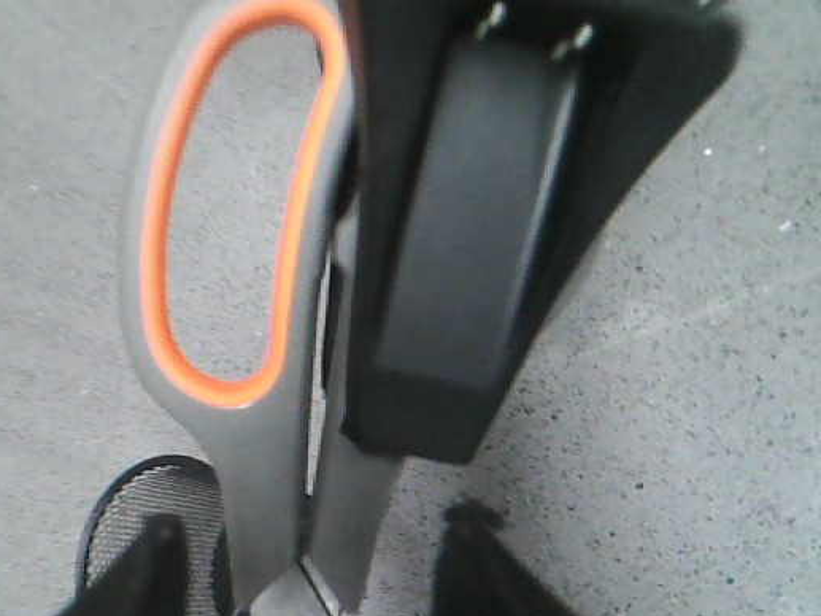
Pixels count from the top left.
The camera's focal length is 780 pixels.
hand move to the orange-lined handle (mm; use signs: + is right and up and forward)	[-10, 24, 13]
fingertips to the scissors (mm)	15
